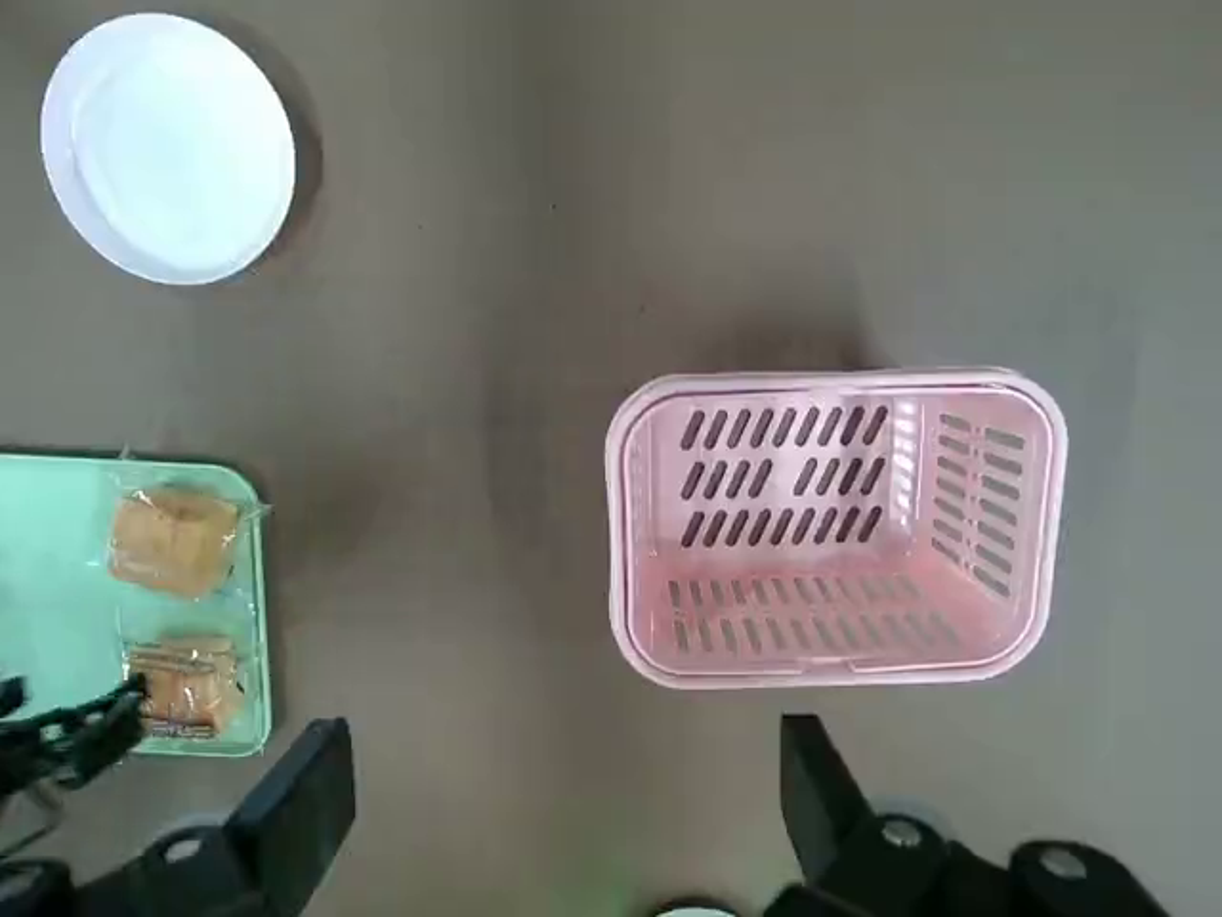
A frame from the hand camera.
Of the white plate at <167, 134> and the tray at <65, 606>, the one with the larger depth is the tray.
